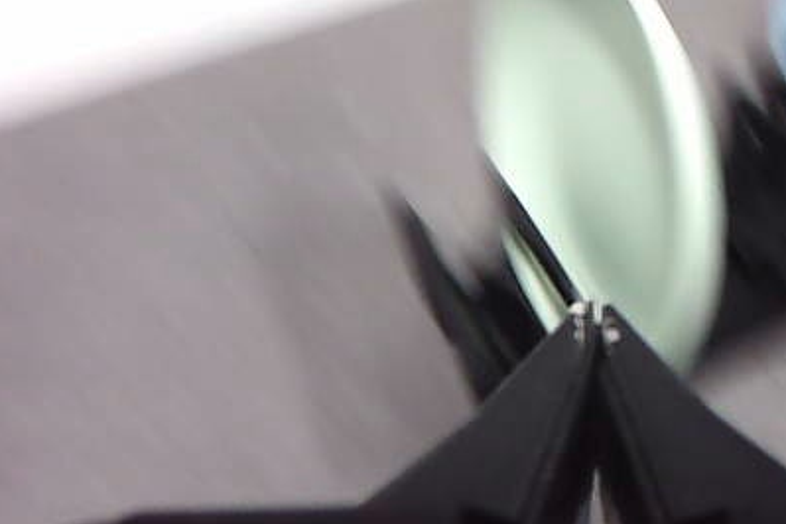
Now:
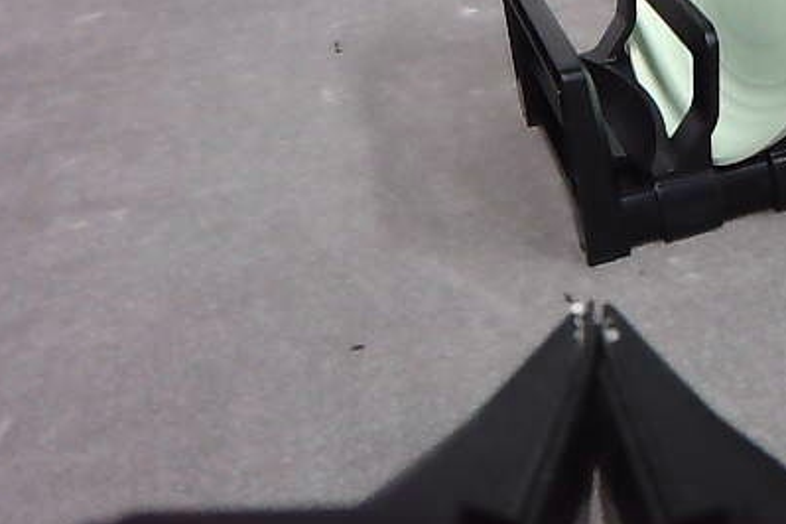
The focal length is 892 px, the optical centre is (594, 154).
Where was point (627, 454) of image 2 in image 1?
on the gripper
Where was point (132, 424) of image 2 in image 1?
out of view
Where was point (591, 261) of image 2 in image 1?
hidden
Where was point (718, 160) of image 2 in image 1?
hidden
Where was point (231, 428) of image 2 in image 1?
out of view
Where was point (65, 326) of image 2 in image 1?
out of view
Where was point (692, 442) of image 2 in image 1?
on the gripper
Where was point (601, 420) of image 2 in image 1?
on the gripper
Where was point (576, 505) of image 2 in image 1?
on the gripper
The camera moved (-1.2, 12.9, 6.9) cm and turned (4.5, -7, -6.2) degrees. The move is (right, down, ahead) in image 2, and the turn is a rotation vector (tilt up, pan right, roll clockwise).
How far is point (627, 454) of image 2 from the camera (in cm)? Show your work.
Same point in image 1: it moves with the camera, so can't triangulate
Estimated depth ≈ 9.1 cm
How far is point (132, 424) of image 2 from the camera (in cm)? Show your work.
Same point in image 1: out of view, so can't triangulate
Estimated depth ≈ 28.7 cm
